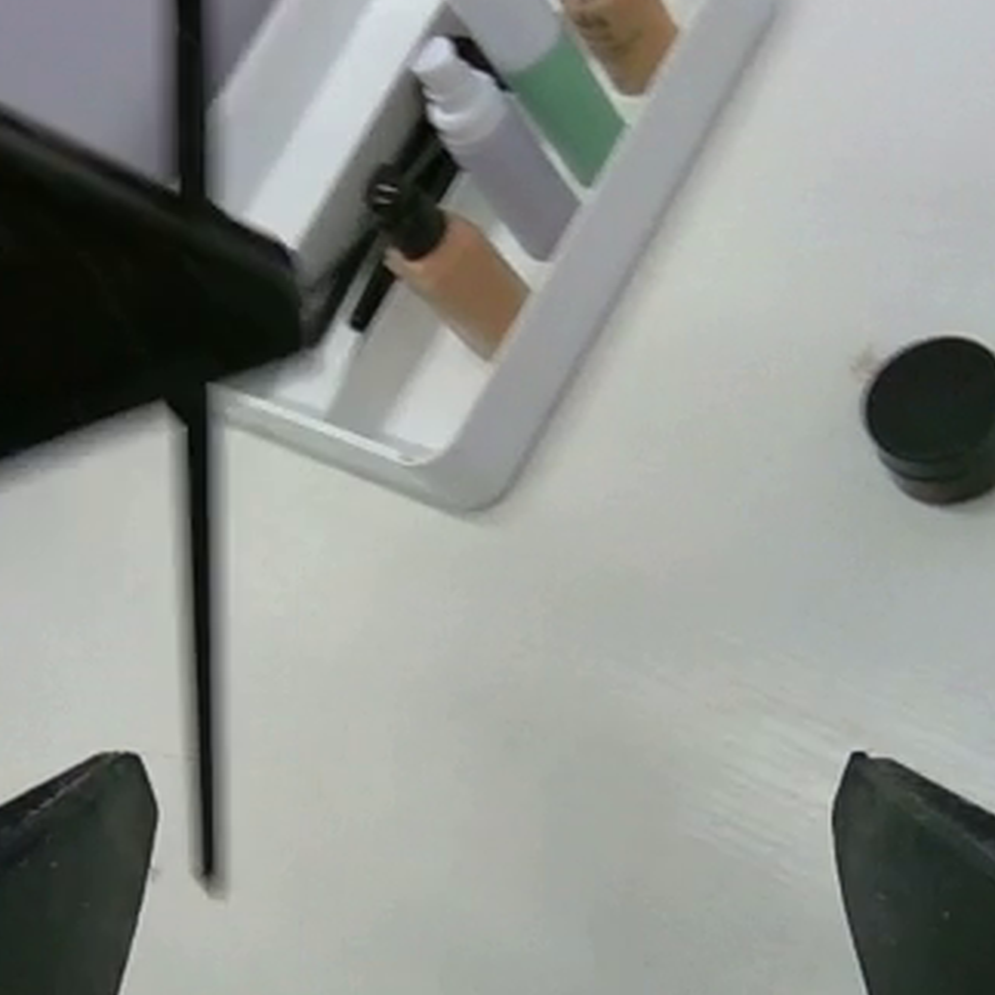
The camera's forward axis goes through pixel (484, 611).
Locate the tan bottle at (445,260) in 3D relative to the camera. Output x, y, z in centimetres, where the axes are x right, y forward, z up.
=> (-1.5, 46.2, 13.4)
